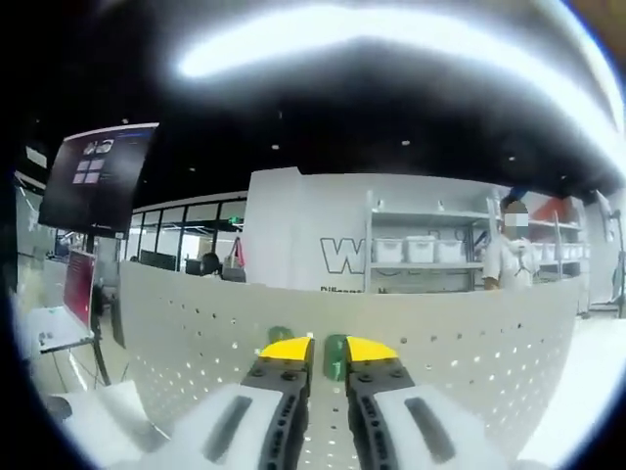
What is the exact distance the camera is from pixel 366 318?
15.6cm

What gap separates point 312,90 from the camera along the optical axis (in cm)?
165.0

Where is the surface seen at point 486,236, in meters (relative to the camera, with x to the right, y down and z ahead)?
(2.280, -0.059, 2.276)

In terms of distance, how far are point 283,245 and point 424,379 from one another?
266.5cm

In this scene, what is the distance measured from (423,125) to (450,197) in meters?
1.174

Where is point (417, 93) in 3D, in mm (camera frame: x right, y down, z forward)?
(905, -1449, 1510)

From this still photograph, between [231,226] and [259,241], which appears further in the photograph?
[231,226]

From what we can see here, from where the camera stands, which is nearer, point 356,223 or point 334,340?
point 334,340

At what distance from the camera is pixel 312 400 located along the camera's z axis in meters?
0.150

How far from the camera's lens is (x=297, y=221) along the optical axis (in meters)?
2.819

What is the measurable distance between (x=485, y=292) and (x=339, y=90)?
212.3 cm

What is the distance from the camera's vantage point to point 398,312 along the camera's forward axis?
0.152 meters

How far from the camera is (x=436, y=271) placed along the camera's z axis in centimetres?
234.7

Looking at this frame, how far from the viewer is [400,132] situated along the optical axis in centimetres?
207.6

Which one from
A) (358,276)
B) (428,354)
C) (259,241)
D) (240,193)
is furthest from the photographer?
(240,193)

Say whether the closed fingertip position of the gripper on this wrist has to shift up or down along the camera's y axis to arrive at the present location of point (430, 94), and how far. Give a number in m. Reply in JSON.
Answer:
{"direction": "up", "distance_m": 1.506}

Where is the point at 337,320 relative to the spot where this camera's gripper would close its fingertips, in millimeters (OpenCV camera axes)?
(-1, 10, 32)

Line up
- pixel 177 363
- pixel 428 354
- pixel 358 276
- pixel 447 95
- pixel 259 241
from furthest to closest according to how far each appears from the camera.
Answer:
pixel 259 241 > pixel 358 276 > pixel 447 95 > pixel 177 363 > pixel 428 354

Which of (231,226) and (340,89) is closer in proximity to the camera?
(340,89)

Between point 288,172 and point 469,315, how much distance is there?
3096 mm

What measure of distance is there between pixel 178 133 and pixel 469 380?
3.314 m

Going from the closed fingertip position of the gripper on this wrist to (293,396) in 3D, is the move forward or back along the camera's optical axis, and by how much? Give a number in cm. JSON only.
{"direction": "back", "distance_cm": 7.5}

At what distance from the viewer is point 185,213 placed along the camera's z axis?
13.136ft

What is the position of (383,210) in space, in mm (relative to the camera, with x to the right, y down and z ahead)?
(605, -315, 2061)

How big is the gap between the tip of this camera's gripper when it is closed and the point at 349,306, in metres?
0.033

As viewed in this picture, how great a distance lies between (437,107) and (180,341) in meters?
2.487

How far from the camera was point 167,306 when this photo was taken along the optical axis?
0.194 meters
